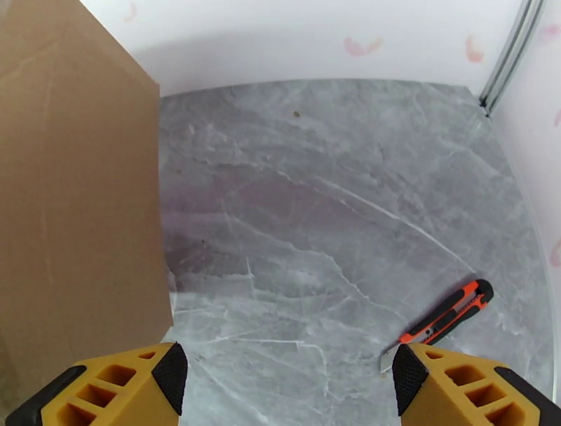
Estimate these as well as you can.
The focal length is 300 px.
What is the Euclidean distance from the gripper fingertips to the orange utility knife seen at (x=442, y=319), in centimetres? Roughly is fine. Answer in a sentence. The distance from the fingertips to the orange utility knife seen at (x=442, y=319) is 27 centimetres.
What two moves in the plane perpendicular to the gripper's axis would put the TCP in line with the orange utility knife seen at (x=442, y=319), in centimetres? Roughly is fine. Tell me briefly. Move 17 centimetres to the right and 15 centimetres down.
